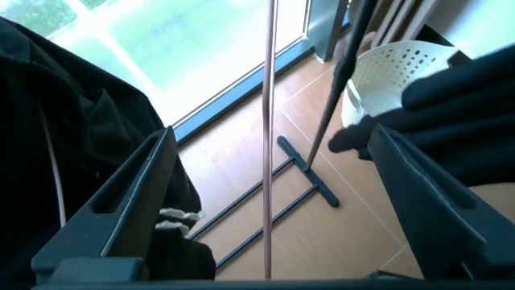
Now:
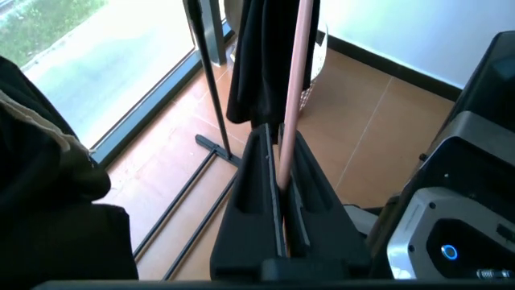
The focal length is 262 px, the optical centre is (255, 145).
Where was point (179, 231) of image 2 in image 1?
[239, 227]
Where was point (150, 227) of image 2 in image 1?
[214, 214]
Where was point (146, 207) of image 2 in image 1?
[216, 193]
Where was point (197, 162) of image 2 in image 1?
[273, 164]
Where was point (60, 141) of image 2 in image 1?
[182, 235]
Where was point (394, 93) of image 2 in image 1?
out of view
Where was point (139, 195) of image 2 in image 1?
[211, 178]
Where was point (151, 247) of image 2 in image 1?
[211, 233]
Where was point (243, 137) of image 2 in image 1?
[326, 151]
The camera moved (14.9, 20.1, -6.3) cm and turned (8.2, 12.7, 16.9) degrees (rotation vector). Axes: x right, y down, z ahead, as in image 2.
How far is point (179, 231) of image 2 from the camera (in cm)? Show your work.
Match in image 1: (239, 227)
Lens distortion: small
With the camera's turn undone = (239, 227) rotated by (-8.2, -12.7, -16.9) degrees = (210, 283)
Disparity in y = 283 − 231 = 52 px
Pixels from centre = 283 − 145 = 138 px
Depth = (focal length × move down − pixels from centre × move ahead) ÷ disparity = (262 × 20.1 − 138 × (-6.3)) ÷ 52 = (5266.2 − (-869.4)) ÷ 52 = 6135.6 ÷ 52 = 118.0 cm
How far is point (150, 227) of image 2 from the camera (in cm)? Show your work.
Match in image 1: (214, 214)
Lens distortion: small
With the camera's turn undone = (214, 214) rotated by (-8.2, -12.7, -16.9) degrees = (179, 280)
Disparity in y = 280 − 227 = 53 px
Pixels from centre = 280 − 145 = 135 px
Depth = (focal length × move down − pixels from centre × move ahead) ÷ disparity = (262 × 20.1 − 135 × (-6.3)) ÷ 53 = (5266.2 − (-850.5)) ÷ 53 = 6116.7 ÷ 53 = 115.4 cm
